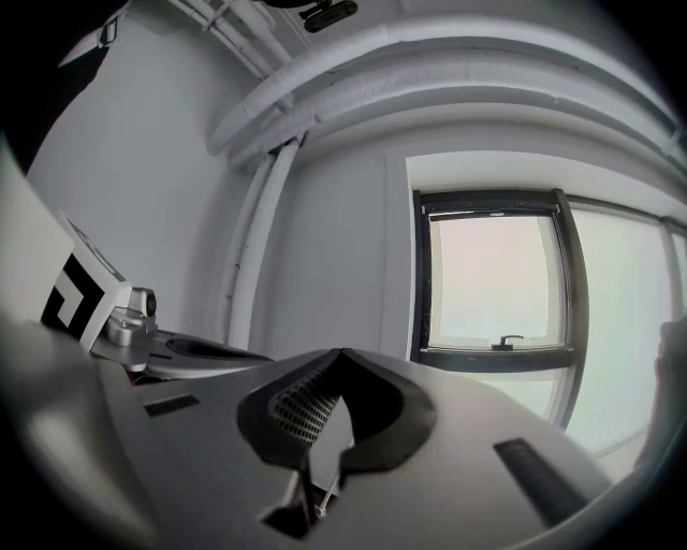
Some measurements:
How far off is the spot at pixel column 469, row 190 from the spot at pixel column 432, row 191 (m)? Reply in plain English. ~0.219 m
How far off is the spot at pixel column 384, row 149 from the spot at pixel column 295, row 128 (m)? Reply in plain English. ~0.471 m
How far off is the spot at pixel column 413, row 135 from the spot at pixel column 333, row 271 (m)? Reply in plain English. ~0.797 m
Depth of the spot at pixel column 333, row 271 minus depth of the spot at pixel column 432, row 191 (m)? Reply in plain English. -0.128 m, approximately.
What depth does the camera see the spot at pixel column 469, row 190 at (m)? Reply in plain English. Depth: 0.723 m.
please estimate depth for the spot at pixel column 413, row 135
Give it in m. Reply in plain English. Depth: 0.645 m.
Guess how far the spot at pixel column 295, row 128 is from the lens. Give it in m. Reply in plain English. Roughly 0.650 m.
